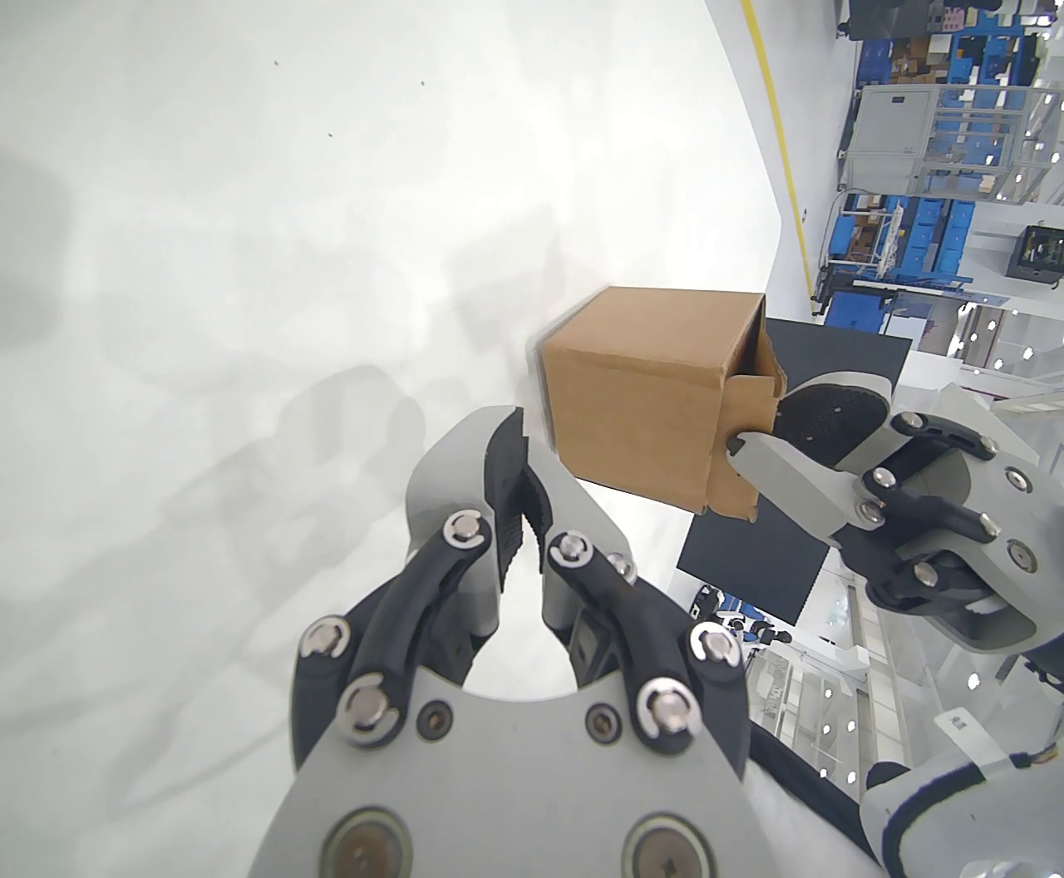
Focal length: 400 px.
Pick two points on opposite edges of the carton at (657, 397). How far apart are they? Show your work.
True size ≈ 10.9 cm
Opposite edges: (653, 501), (663, 289)
Size in pixels = sqrt((663 - 653)^2 + (501 - 289)^2) = 212 px
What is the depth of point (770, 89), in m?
2.140
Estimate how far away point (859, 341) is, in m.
0.890
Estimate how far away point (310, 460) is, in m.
0.126
